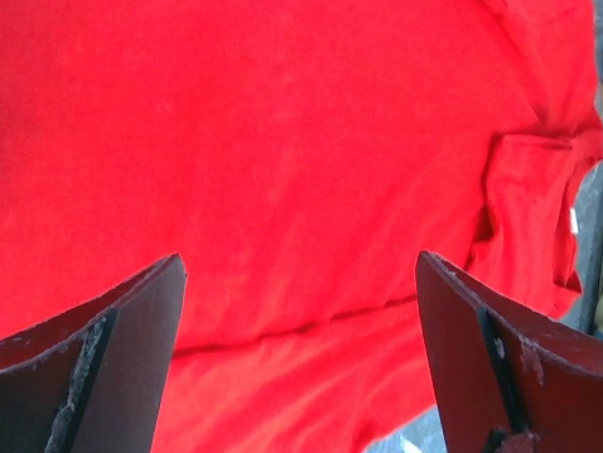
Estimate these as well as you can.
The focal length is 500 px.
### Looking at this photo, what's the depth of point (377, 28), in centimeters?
The camera is 28.6 cm from point (377, 28).

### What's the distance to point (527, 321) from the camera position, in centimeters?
Estimated at 9.1 cm.

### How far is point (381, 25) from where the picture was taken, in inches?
It's roughly 11.3 in from the lens.

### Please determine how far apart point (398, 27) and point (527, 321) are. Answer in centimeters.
Around 24.8 cm, point to point.

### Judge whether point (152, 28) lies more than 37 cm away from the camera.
no

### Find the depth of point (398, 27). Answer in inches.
Roughly 11.6 in from the viewpoint.

